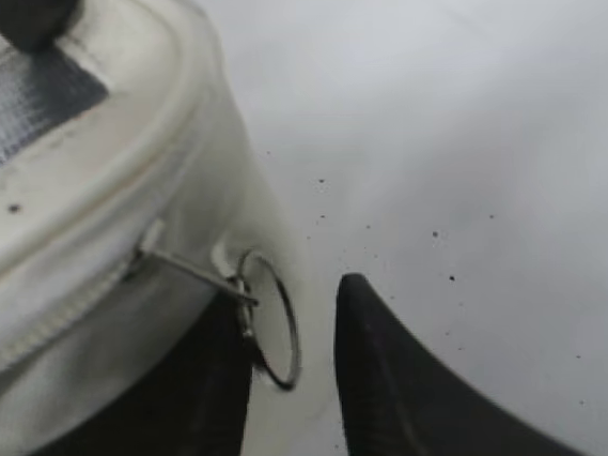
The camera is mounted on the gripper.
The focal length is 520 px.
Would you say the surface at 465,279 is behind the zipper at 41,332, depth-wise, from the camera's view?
Yes

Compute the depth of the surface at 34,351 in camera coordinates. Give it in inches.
2.8 inches from the camera.

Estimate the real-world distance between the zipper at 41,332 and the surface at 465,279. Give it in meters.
Looks like 0.159 meters.

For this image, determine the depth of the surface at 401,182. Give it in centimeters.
Approximately 22.5 centimeters.

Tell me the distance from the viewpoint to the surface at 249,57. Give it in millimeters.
290 millimeters.

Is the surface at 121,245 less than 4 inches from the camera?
Yes

